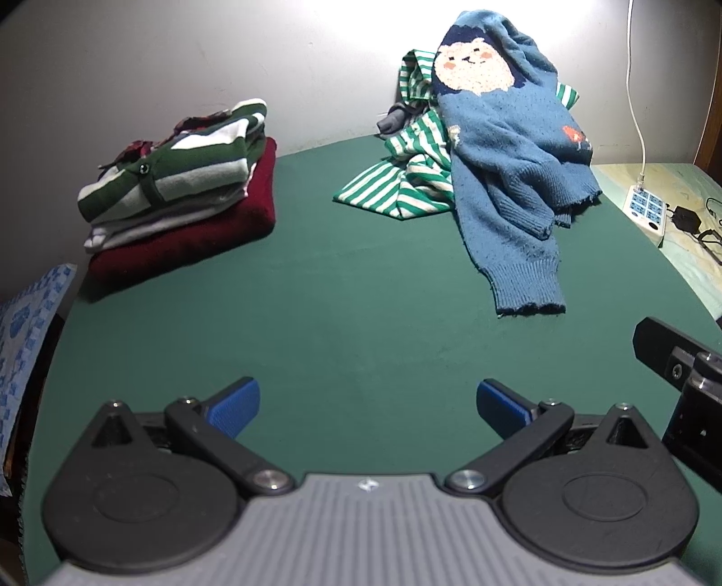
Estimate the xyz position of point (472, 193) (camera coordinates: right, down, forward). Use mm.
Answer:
(110, -112, 338)

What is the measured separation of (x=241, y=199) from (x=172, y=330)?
0.16 meters

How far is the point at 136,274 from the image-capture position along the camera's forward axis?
0.35 meters

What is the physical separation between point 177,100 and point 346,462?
55.1cm

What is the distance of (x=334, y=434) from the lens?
0.707 ft

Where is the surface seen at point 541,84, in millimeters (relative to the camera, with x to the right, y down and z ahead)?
(247, -307, 366)

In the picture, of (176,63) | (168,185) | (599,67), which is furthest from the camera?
(599,67)

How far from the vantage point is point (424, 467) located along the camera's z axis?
0.630 feet

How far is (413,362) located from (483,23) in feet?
1.55

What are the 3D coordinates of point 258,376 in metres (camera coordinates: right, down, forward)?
(-0.090, 0.063, 0.254)

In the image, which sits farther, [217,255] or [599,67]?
[599,67]

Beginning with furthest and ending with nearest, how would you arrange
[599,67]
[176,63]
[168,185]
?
[599,67] → [176,63] → [168,185]

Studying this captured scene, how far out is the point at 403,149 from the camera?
1.325 feet

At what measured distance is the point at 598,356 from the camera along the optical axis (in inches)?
8.78

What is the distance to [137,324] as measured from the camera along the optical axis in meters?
0.31

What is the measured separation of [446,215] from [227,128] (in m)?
0.26

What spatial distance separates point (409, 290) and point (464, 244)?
81mm

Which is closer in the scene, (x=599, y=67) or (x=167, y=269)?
(x=167, y=269)

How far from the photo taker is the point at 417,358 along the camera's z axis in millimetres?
248

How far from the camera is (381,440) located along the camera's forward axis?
0.21 meters

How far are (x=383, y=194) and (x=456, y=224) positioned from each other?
4.09 inches

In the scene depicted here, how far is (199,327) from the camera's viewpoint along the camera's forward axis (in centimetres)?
29.5
